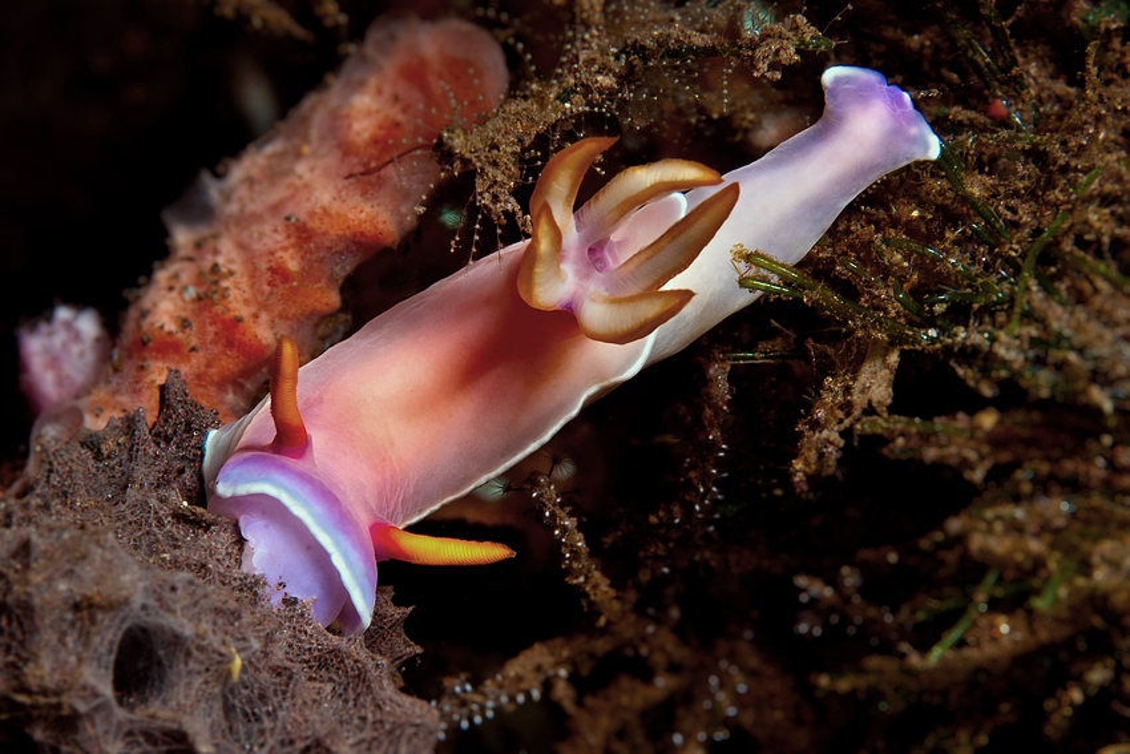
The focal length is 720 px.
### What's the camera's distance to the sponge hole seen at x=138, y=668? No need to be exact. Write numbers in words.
Thirty-four millimetres.

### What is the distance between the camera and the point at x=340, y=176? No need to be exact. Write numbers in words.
Fifty-six millimetres.

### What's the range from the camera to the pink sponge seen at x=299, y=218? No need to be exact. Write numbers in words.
Fifty-five millimetres.

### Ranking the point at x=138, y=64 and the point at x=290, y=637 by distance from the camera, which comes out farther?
The point at x=138, y=64.

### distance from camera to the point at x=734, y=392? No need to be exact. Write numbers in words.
Fifty-two millimetres.

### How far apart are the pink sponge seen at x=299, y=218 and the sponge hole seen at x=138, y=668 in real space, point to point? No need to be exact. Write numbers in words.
Thirty-three millimetres.

